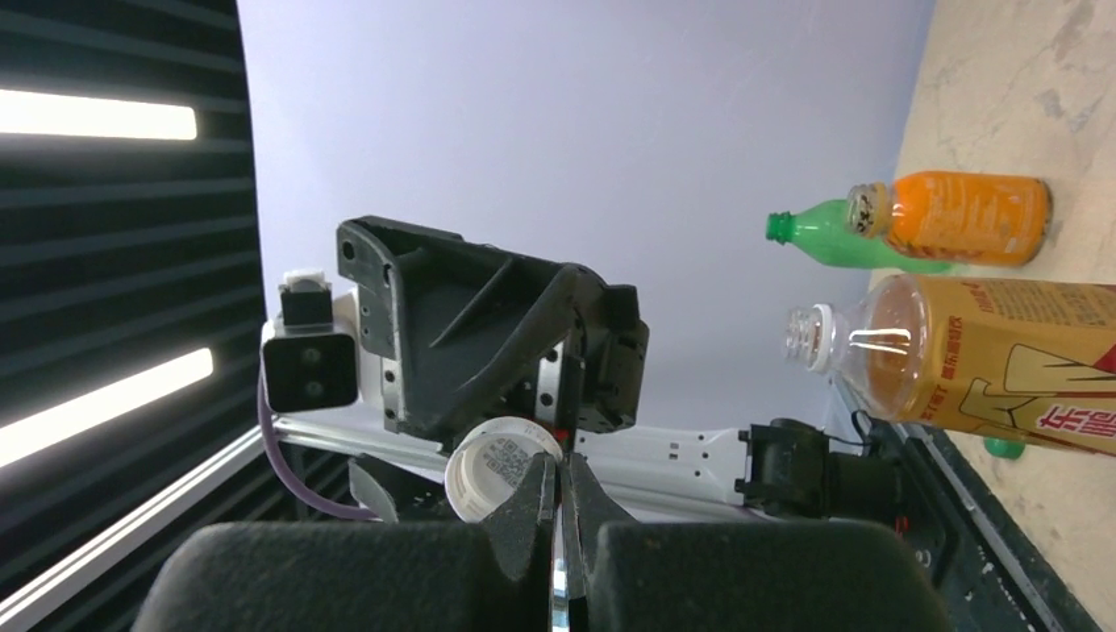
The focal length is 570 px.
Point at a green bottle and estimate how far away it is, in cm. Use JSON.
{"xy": [815, 229], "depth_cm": 51.0}
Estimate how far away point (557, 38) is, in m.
0.74
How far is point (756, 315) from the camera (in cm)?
79.7
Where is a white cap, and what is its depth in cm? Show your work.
Location: (490, 460)
Opposite edges: (447, 498), (540, 425)
Apparent span = √((540 - 447)² + (498 - 425)²) = 118 px
True span ≈ 3.0 cm
Distance = focal length × true span / apparent span = 570 × 3.0 / 118 = 14.5 cm
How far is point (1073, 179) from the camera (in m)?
0.35
